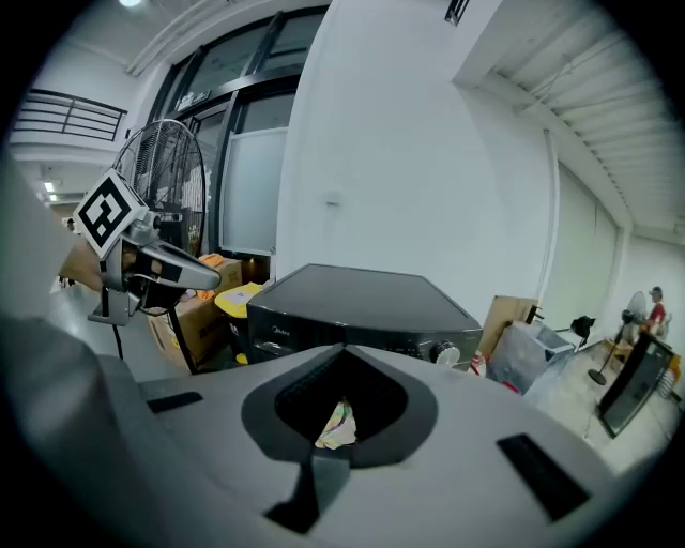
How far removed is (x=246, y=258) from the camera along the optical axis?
153.6 centimetres

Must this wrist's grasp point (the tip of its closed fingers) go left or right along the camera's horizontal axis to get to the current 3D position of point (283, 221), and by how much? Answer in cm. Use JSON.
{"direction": "left", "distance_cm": 41.5}

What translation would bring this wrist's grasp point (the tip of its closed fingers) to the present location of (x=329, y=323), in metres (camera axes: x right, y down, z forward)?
(-0.028, 0.060, 0.218)

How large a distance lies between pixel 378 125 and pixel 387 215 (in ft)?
2.017

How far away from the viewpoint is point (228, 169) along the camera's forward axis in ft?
4.312

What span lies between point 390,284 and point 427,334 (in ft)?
1.030

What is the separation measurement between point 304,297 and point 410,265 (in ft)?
2.671

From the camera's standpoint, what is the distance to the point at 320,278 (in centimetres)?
60.2

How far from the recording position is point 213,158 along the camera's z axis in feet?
4.175

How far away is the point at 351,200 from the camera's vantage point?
38.51 inches

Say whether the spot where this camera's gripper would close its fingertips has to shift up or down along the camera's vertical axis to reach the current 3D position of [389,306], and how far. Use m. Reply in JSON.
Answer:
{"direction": "down", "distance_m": 0.047}

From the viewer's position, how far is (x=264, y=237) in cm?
143.7

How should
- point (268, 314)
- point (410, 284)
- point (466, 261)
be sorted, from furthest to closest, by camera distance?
1. point (466, 261)
2. point (410, 284)
3. point (268, 314)

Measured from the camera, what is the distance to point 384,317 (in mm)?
362

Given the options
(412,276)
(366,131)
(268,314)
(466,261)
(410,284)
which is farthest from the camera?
(466,261)

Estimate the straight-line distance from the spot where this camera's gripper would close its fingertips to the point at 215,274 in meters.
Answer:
0.176

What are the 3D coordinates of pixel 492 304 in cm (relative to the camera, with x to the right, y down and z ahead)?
(118.2, 28.7, 102.6)

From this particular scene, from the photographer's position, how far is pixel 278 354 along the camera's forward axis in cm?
36.6

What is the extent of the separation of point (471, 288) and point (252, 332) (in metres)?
1.342

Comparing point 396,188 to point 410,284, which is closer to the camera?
point 410,284

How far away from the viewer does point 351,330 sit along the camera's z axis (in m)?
0.319

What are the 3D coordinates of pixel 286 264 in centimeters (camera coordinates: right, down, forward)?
(-41.6, -2.8, 109.4)

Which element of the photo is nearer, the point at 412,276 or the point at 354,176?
the point at 412,276

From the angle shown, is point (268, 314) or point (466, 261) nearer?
point (268, 314)

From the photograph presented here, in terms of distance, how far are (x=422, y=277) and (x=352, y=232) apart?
0.509m

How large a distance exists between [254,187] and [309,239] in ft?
2.944

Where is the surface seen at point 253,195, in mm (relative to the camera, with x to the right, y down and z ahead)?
(-887, -705, 1351)
